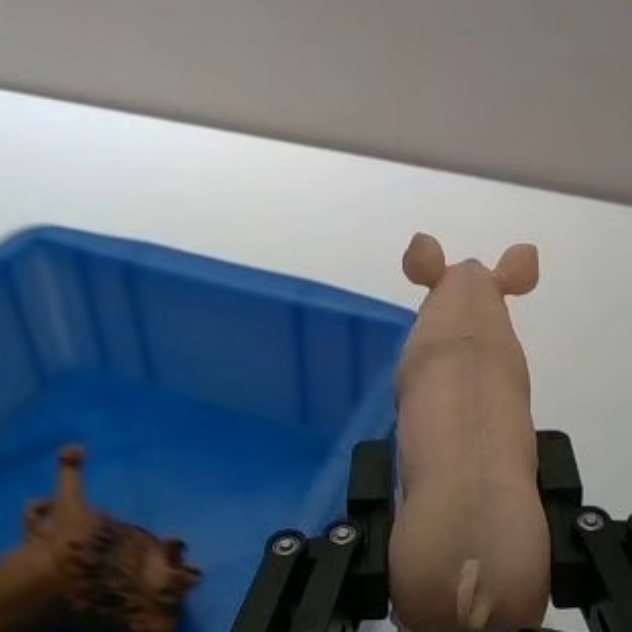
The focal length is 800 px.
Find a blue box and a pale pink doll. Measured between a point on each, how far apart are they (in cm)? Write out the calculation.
Blue box: pixel (177, 303), depth ~ 32.1 cm
Pale pink doll: pixel (470, 425), depth ~ 15.2 cm
Gap across the image ~ 11.1 cm
Depth gap = 32.1 - 15.2 = 16.9 cm
Straight-line distance = sqrt(gap across the image**2 + depth gap**2) = sqrt(11.1**2 + 16.9**2) = 20.2 cm
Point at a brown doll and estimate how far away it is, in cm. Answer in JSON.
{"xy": [25, 576], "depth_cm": 24.1}
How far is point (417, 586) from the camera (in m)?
0.137
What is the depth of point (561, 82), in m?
0.491
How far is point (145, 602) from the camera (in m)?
0.245
